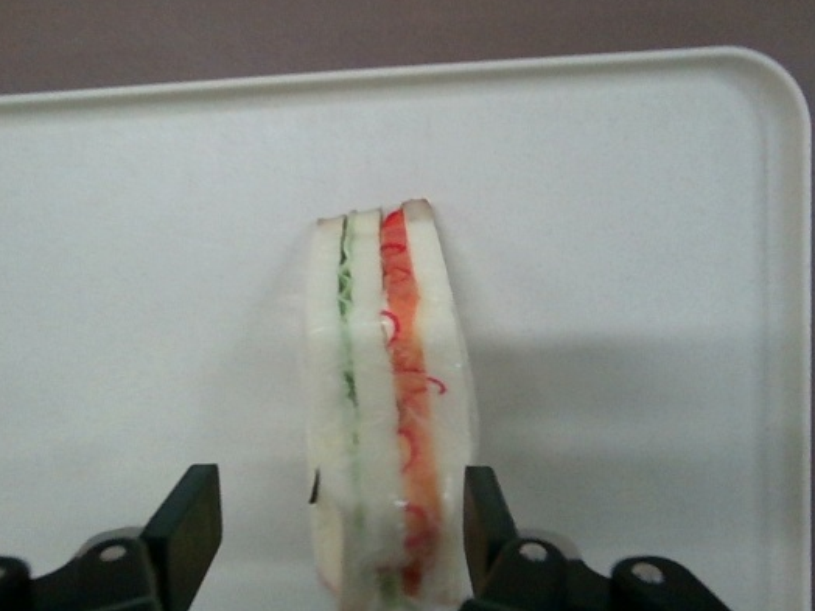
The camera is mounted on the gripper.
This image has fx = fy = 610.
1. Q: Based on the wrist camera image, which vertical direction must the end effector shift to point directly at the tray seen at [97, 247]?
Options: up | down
up
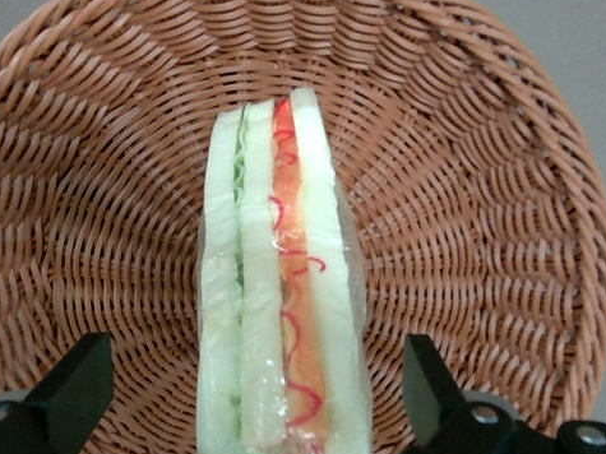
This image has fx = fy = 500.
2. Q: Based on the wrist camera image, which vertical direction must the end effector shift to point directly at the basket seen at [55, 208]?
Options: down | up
up
